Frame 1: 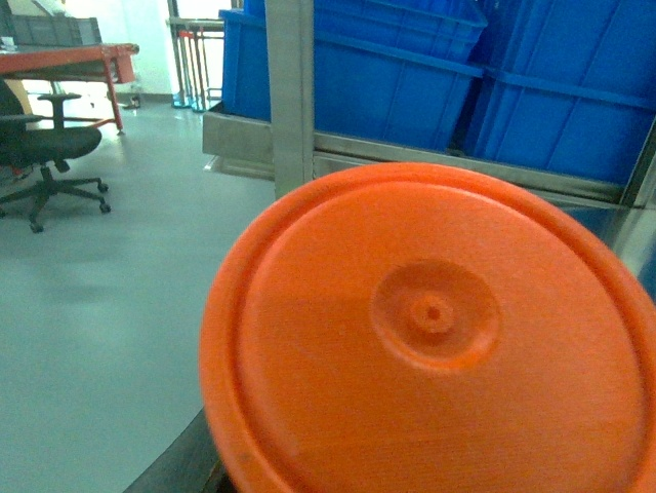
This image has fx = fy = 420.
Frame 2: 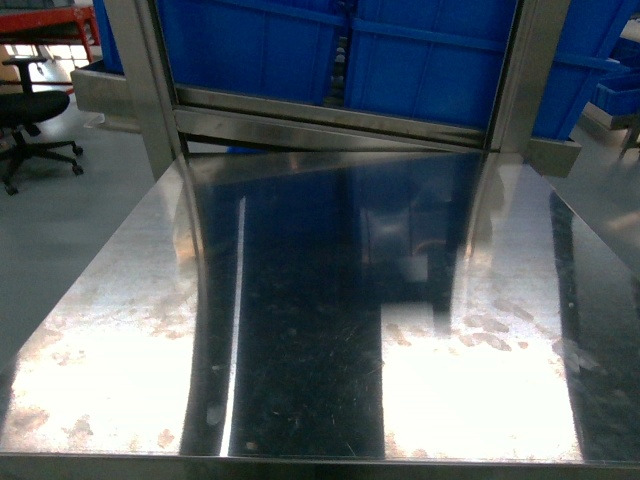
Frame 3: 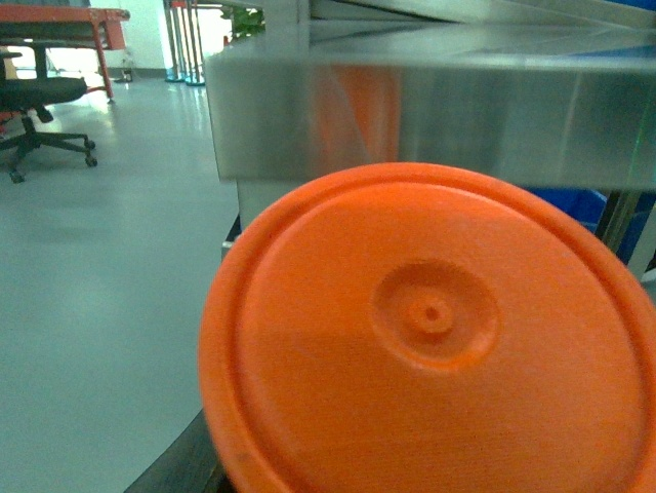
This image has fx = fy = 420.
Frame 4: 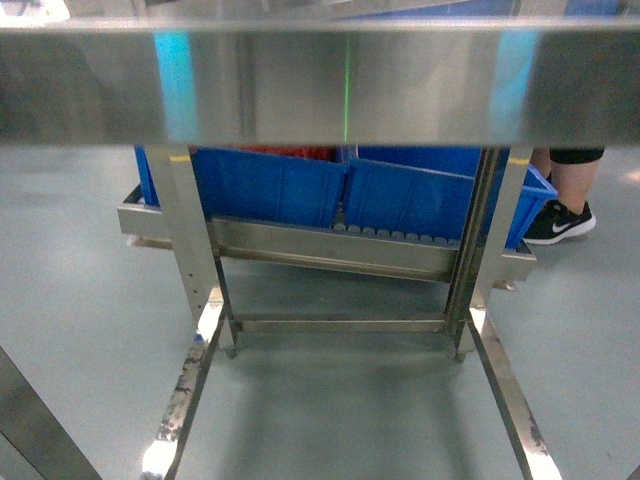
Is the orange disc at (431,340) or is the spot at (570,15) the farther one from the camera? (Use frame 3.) spot at (570,15)
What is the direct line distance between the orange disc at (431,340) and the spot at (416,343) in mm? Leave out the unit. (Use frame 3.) 3
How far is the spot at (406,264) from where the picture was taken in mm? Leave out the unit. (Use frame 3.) 74
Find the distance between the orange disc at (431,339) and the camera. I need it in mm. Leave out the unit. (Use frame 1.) 72
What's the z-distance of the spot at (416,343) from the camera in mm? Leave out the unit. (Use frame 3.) 70
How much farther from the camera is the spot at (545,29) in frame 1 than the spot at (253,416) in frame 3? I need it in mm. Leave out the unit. 595
